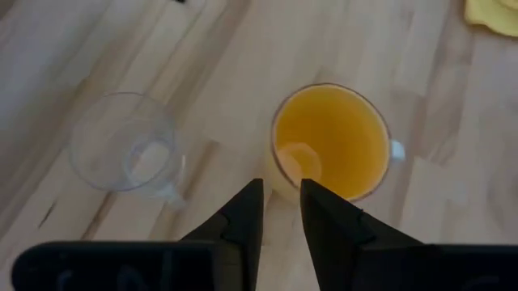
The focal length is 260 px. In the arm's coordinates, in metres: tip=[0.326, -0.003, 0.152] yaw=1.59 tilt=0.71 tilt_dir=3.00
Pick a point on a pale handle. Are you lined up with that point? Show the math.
Pale handle: at (398, 149)
Going straight down, the gripper lands at: (249, 222)
Offset right in the picture ≈ 0.171 m
Offset up in the picture ≈ 0.083 m
Picture right, in the arm's axes = (cos(yaw), sin(yaw)) = (cos(1.59), sin(1.59)) = (-0.019, 1.000)
Picture up, in the arm's axes = (-sin(yaw), cos(yaw)) = (-1.000, -0.019)
Move = offset right × picture right + offset up × picture up = 0.171 × (-0.019, 1.000) + 0.083 × (-1.000, -0.019) = (-0.086, 0.169) m
Target = tip + move = (0.326, -0.003) + (-0.086, 0.169) = (0.240, 0.166) m
Distance to move = √((-0.086)² + 0.169²) = 0.190 m
Lined up (within 0.02 m)? 0.190 ≥ 0.02, so no
